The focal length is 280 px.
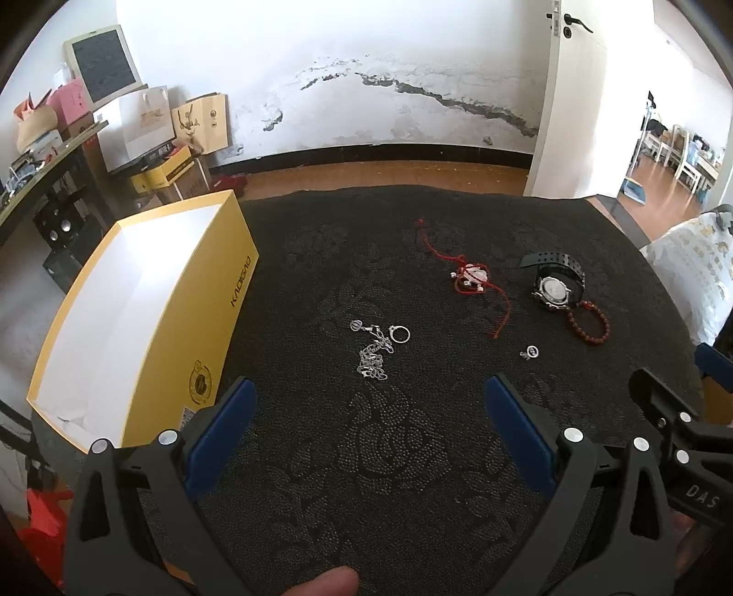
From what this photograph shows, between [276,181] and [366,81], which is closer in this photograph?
[366,81]

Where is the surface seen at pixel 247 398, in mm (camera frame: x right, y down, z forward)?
(-48, 40, 100)

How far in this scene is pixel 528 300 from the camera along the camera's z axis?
0.295 meters

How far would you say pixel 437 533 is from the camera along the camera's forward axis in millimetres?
158

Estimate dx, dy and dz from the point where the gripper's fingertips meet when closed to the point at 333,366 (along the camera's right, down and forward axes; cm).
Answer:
(-3.2, 3.1, 13.2)

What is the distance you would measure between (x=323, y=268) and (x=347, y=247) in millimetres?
47

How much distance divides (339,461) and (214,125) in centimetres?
165.3

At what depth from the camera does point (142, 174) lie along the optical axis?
3.056 feet

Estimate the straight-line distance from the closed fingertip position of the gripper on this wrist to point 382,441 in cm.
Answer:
12.2

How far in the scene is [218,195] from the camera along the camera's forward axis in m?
0.282

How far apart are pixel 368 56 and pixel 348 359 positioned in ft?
4.830

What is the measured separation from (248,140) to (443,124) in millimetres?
1129

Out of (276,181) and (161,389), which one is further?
(276,181)

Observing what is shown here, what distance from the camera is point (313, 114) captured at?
1.281 m

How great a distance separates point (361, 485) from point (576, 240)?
460mm

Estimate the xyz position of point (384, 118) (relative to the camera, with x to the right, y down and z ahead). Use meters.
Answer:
(0.090, -0.969, 1.299)

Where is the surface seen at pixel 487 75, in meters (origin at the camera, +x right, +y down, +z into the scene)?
(0.636, -1.176, 1.037)

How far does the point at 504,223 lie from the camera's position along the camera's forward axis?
1.268ft

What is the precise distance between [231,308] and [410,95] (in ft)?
4.764

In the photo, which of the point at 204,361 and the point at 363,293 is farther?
the point at 363,293

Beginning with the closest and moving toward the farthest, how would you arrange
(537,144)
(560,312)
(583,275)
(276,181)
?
(583,275)
(560,312)
(537,144)
(276,181)

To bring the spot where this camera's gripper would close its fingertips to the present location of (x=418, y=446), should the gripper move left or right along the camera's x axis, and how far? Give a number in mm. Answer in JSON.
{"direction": "right", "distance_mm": 43}

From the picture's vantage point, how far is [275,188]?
4.567 ft

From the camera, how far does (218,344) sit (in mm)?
254

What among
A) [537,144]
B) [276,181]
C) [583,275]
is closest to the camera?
[583,275]

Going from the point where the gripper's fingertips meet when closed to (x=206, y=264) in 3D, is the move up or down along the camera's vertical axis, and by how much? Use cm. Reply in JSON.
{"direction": "up", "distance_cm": 6.6}

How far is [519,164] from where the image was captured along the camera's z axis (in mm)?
1412
